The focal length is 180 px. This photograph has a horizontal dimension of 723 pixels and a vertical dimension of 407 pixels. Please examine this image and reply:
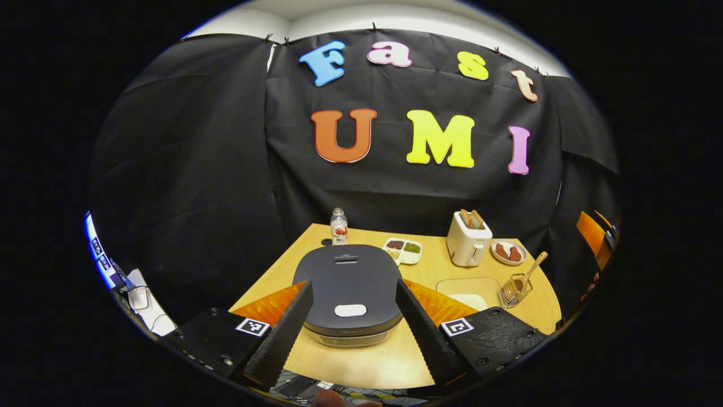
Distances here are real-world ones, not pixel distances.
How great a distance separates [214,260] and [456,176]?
1282 millimetres

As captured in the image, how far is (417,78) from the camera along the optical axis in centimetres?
63.1

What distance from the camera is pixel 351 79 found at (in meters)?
0.69

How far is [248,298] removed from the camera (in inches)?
15.92

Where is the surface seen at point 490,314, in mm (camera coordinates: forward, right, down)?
(61, 71, 67)

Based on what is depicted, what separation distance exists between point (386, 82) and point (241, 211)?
3.327ft

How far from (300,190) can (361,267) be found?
718 millimetres

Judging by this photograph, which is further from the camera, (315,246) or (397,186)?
(397,186)

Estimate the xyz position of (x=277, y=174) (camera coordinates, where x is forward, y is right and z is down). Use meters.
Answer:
(0.908, -0.460, -0.197)

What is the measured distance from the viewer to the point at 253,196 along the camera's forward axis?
819mm

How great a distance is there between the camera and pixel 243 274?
794 millimetres

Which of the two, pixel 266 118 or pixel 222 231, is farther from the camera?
pixel 266 118

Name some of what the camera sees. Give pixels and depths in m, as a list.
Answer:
- rice cooker [347,288]: 0.278 m
- bottle [338,226]: 0.620 m

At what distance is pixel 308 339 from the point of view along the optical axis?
1.012ft

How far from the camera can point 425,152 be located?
2.549 feet

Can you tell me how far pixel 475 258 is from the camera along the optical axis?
518mm

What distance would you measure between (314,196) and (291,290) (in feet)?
2.69
